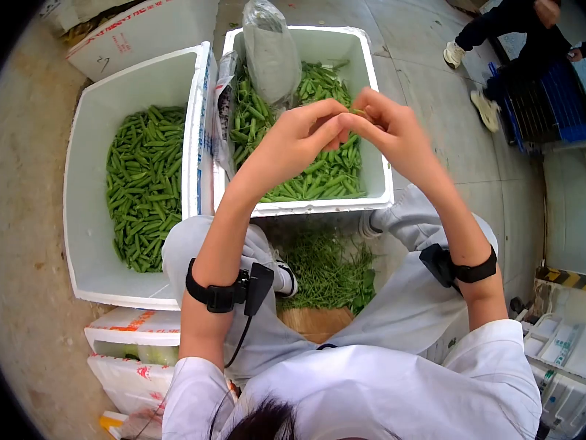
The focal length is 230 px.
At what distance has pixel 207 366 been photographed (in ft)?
0.666

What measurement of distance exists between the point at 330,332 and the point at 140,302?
0.469 metres

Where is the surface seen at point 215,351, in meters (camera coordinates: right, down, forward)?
(-0.104, 0.169, 0.243)

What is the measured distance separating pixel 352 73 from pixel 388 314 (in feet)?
2.327

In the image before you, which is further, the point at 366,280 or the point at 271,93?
the point at 366,280

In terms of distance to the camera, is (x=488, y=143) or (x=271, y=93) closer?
(x=271, y=93)

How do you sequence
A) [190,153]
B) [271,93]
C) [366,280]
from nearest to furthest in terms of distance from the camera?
[190,153]
[271,93]
[366,280]

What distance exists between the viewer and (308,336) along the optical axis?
511mm

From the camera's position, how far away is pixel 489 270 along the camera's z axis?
19.5 centimetres

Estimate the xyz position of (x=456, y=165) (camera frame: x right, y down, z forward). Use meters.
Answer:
(0.709, -0.244, 0.769)

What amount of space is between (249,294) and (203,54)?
494mm

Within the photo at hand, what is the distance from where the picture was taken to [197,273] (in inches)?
8.95

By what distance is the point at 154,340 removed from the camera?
15.06 inches

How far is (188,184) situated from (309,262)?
424mm

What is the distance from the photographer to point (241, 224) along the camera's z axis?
222 millimetres

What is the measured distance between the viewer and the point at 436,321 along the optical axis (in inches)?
11.71

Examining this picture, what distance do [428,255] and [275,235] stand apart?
1.651 ft

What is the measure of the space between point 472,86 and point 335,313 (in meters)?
1.357

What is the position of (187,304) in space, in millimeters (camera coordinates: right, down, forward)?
(-129, 100, 236)

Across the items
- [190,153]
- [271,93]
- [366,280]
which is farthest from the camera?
[366,280]

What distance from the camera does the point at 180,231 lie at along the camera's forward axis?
0.290m

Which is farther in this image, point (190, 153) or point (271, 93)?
point (271, 93)

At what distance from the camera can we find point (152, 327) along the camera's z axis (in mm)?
414
